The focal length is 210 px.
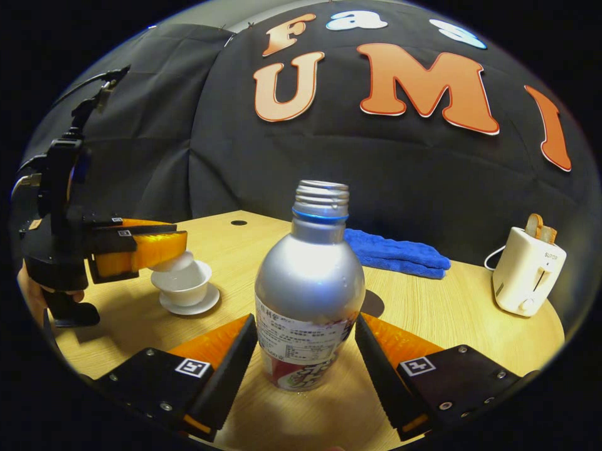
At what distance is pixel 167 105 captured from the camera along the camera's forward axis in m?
0.539

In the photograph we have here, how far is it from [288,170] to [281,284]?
50.4 cm

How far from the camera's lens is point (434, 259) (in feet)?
1.080

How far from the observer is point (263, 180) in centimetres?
59.5

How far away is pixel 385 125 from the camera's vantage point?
0.364 metres

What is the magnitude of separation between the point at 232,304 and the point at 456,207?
48.0cm

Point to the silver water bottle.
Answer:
[308,282]

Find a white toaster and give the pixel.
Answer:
(528, 269)

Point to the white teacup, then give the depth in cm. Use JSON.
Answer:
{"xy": [183, 285], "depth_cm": 20.0}

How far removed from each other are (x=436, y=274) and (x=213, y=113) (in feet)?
2.801

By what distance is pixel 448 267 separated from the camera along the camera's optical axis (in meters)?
0.317

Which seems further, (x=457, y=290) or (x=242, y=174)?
(x=242, y=174)

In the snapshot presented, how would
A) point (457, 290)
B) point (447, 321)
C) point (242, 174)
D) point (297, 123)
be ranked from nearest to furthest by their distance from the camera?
1. point (447, 321)
2. point (457, 290)
3. point (297, 123)
4. point (242, 174)

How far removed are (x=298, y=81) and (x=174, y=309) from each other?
64.0cm

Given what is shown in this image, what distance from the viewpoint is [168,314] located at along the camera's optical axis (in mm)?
190

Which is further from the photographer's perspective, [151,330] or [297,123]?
[297,123]

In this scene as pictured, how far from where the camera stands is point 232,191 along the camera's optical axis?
66.1cm

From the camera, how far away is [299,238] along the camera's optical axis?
90mm

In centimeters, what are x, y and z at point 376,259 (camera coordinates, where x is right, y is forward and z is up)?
(14.4, 35.9, -7.2)

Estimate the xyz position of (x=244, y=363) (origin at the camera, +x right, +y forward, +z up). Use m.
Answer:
(-0.037, 0.096, -0.101)
